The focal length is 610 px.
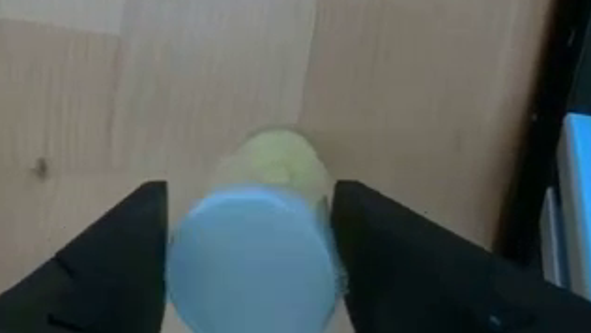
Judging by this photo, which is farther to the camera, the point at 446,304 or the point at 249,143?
the point at 249,143

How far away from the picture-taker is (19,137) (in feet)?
0.501

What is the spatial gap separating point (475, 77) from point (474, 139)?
0.014 m

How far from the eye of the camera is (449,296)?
0.231ft

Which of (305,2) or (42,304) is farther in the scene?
(305,2)

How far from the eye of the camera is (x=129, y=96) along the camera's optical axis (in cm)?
14.8

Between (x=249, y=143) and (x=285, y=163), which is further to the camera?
(x=249, y=143)

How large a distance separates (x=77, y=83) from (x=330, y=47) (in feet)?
0.211

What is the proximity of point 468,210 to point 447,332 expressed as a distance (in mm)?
86

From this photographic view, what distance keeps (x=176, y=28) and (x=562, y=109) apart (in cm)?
8.9

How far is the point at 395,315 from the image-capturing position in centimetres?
8.3

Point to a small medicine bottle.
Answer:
(277, 161)

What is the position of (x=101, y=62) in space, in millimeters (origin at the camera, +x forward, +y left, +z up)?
(146, 49, 26)

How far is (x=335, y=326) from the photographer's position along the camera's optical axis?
162 mm

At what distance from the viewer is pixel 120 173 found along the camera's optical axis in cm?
15.4

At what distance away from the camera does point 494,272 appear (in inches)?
3.02

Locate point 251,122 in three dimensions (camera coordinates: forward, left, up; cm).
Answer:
(14.9, 1.1, 1.1)

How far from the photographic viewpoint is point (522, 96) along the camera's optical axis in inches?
5.72
